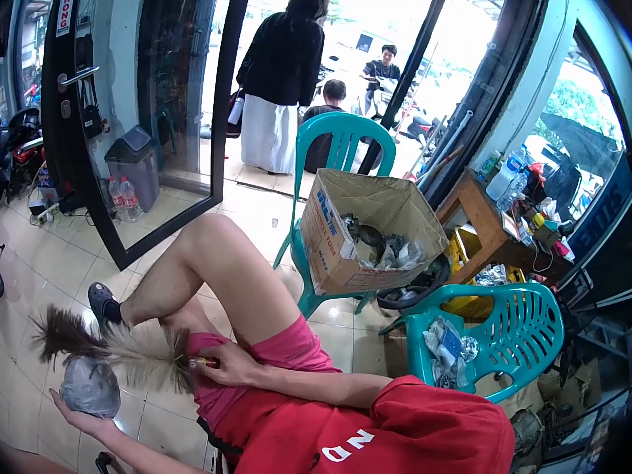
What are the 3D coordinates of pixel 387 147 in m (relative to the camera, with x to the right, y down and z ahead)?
(0.285, -0.355, 0.890)

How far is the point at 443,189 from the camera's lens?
144.1cm

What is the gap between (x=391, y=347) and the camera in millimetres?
1225

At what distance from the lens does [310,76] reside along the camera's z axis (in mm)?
1532

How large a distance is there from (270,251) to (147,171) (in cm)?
90.1

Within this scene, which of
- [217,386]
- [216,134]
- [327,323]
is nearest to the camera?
[217,386]

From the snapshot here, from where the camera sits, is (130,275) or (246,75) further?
(246,75)

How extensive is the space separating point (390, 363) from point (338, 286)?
75.1cm

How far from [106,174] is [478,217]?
233.7cm

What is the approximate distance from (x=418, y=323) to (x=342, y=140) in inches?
31.85

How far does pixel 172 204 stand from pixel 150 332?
4.360 feet

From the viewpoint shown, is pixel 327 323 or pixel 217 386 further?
pixel 327 323

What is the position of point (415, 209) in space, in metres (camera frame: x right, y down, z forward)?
(0.384, -0.103, 0.876)

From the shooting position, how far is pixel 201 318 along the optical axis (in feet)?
1.657

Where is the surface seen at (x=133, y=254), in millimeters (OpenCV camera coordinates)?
(-990, 98, 1049)

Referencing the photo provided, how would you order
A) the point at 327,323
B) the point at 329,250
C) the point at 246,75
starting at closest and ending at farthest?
1. the point at 329,250
2. the point at 327,323
3. the point at 246,75

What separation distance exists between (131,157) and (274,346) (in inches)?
49.16

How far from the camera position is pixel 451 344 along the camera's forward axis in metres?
0.860

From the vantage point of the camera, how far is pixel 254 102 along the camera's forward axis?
1.543m

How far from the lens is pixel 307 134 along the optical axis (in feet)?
2.358

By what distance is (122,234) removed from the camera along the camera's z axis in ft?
4.008

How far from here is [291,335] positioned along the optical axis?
45.4cm

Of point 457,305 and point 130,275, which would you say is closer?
point 130,275
